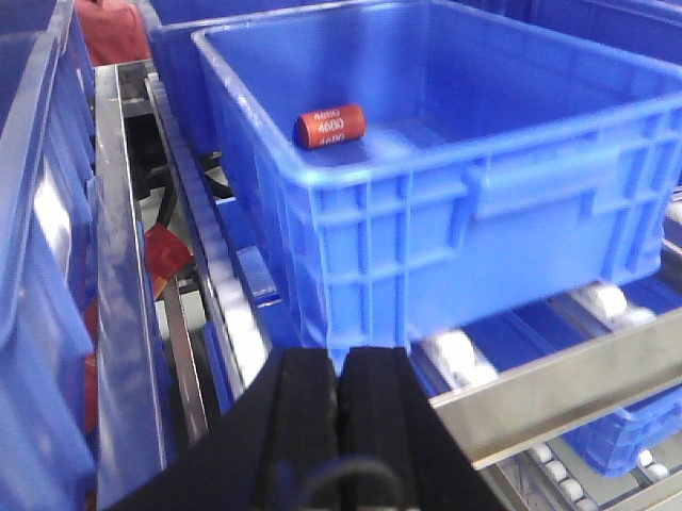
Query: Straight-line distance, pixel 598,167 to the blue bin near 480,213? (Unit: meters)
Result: 0.091
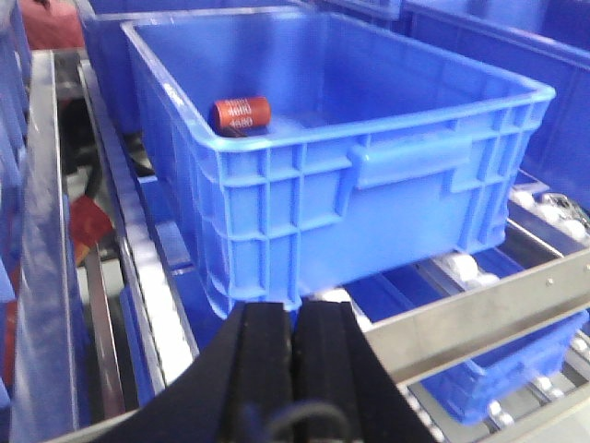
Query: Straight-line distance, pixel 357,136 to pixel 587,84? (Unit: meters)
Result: 0.384
